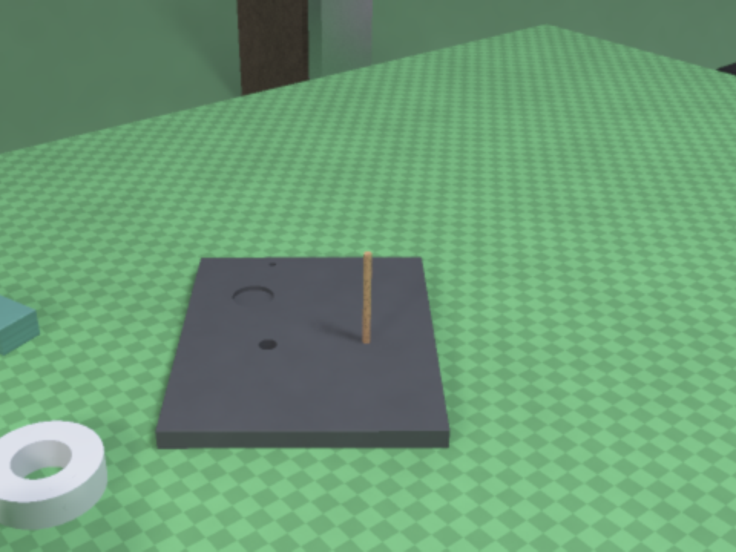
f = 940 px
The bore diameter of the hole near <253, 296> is 2.9 centimeters.
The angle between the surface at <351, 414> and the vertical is 90°.
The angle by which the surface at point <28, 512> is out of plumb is 0°.
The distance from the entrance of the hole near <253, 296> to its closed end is 0.4 centimeters.
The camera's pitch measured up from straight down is 60°.
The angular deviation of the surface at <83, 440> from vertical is 90°.
